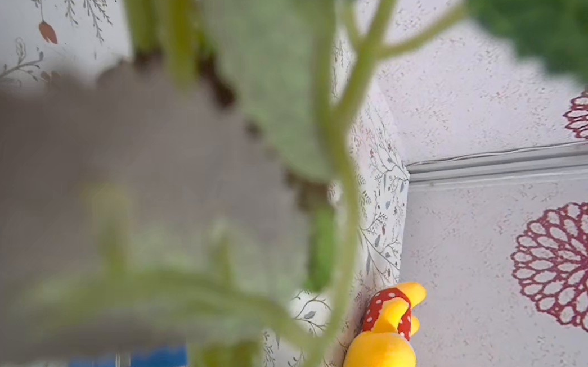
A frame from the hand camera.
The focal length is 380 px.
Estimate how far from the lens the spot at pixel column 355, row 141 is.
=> Approximately 58.5 cm.
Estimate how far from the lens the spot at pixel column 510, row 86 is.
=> Approximately 64.3 cm.
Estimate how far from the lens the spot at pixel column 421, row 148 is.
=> Approximately 78.3 cm.
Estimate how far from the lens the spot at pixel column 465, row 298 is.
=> Approximately 71.4 cm.
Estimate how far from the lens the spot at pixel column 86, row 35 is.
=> Approximately 22.8 cm.
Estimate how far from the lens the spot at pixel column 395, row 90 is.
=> Approximately 67.8 cm.
